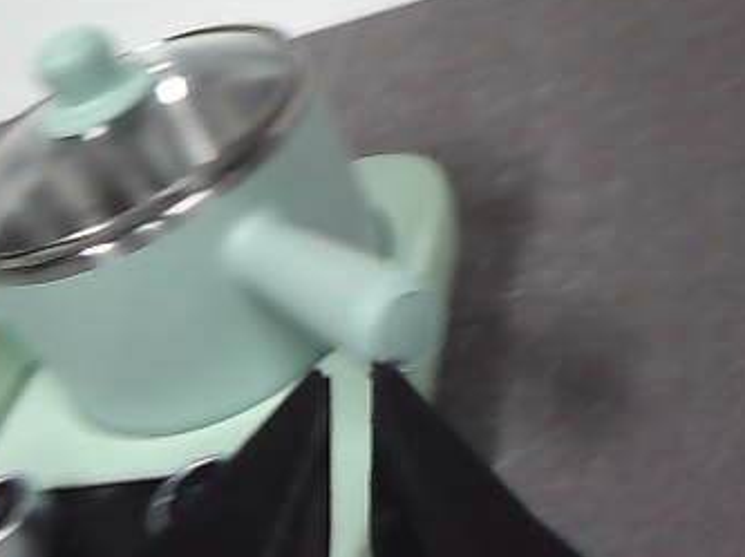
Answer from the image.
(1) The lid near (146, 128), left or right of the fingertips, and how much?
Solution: Around 7.6 centimetres to the left.
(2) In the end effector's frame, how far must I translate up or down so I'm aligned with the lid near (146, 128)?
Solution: You'd move 5.5 centimetres down.
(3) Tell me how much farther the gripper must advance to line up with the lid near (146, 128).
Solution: 25.6 centimetres along the approach axis.
